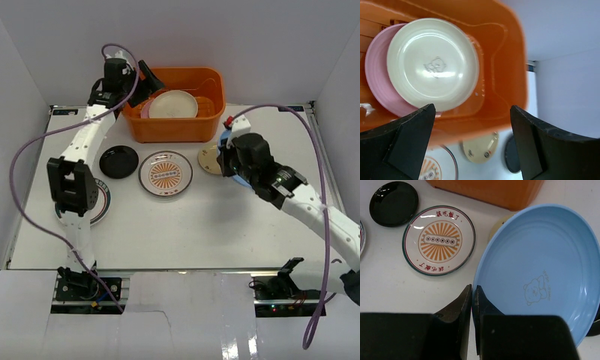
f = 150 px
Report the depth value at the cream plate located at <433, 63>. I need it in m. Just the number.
0.302
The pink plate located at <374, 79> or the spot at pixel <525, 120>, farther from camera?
pink plate located at <374, 79>
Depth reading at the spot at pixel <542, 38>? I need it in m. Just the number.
0.501
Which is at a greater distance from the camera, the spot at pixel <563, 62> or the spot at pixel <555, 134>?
spot at pixel <563, 62>
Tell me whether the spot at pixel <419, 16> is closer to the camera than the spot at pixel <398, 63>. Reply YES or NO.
NO
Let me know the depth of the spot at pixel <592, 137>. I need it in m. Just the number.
0.616
